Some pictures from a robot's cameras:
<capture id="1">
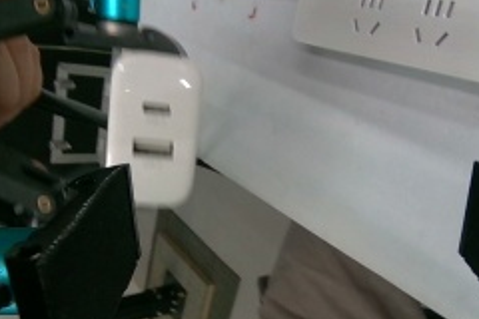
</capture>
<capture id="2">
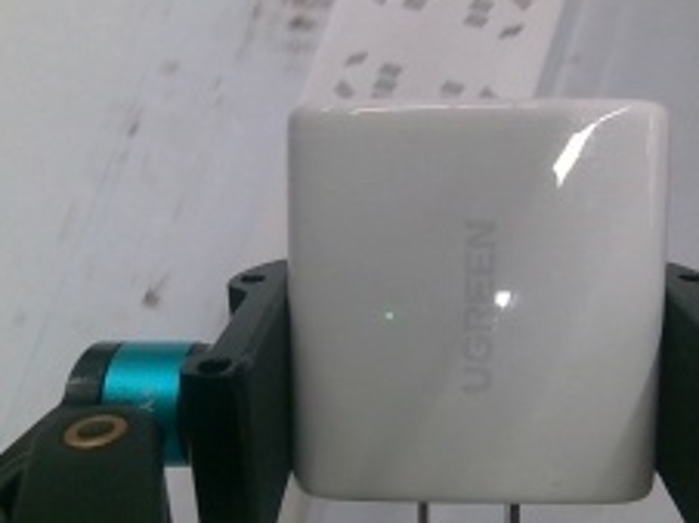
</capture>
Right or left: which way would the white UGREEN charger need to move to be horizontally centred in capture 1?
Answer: right
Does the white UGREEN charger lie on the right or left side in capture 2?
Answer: right
